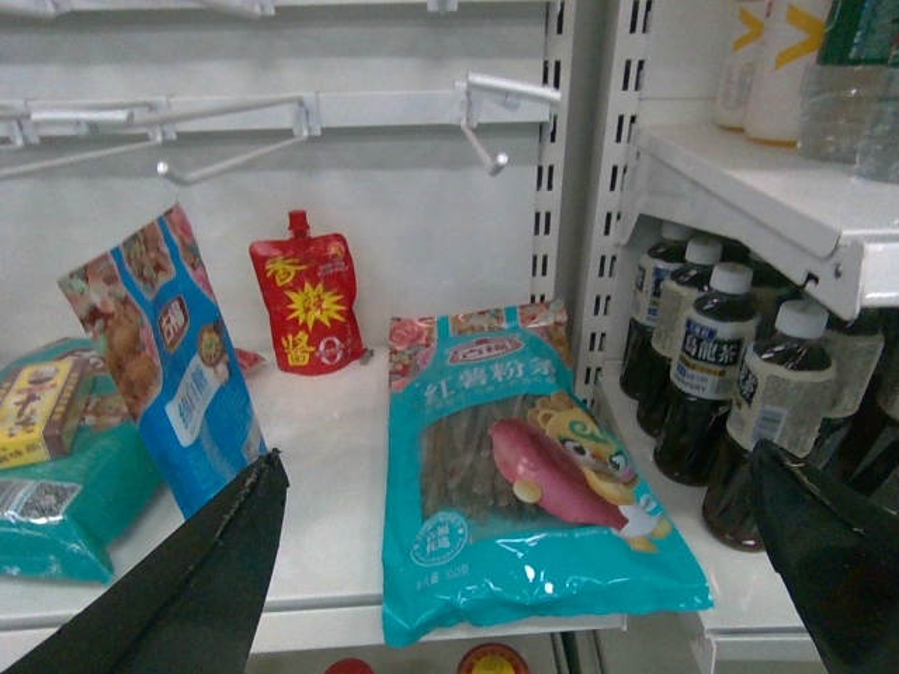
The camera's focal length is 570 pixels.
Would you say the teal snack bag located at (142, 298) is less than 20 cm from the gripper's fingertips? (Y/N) N.
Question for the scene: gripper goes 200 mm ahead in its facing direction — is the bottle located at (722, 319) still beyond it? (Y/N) Y.
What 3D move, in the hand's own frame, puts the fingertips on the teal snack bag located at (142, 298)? 7.7 in to the left, then 2.8 in down, then 8.9 in forward.
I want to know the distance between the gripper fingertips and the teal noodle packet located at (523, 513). 11.7 in.
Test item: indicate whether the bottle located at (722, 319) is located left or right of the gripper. Right.
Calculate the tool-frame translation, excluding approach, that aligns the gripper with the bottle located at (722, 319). 8.1 in to the right, then 5.6 in down.
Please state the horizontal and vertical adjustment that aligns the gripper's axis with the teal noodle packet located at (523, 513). 1.3 in to the right, then 8.7 in down.
